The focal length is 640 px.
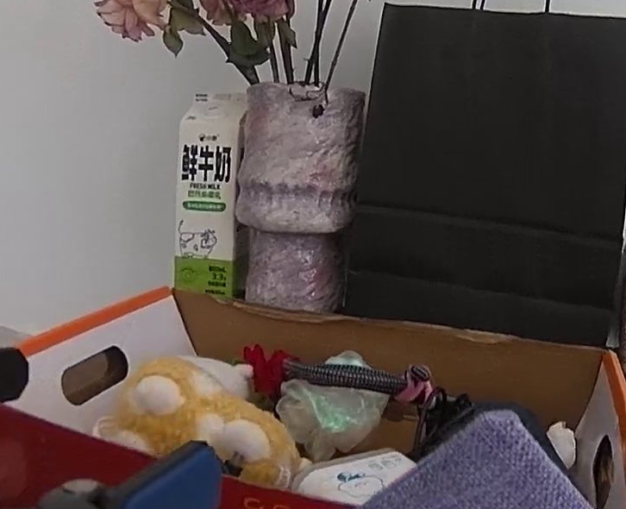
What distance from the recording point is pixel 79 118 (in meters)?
0.923

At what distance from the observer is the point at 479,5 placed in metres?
0.629

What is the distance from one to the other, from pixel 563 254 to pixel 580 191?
0.197 ft

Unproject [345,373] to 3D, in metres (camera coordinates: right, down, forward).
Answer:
(0.018, 0.068, 0.362)

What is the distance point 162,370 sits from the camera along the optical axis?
0.330 m

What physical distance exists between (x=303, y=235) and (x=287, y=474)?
0.379m

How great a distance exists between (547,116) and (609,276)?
0.155m

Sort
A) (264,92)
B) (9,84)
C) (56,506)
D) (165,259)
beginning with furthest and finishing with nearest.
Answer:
(9,84), (165,259), (264,92), (56,506)

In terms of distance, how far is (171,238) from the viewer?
87.4cm

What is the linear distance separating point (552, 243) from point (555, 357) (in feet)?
0.583

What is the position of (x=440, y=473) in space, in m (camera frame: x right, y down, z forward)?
(0.039, 0.069, 0.191)

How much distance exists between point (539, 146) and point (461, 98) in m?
0.087

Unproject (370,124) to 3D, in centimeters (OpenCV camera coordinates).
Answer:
(5.3, -12.6, 61.6)

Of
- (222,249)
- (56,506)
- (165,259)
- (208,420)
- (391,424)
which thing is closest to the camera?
(56,506)

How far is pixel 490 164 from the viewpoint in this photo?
1.877ft

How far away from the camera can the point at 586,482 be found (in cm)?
32.0

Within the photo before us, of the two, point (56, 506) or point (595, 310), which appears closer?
point (56, 506)

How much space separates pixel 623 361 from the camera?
545mm

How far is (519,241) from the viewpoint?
564 millimetres

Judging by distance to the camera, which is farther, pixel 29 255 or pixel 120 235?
pixel 29 255

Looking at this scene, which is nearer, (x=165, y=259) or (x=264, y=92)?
(x=264, y=92)

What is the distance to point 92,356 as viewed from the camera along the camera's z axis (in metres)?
0.401

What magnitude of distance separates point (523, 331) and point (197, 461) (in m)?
0.500
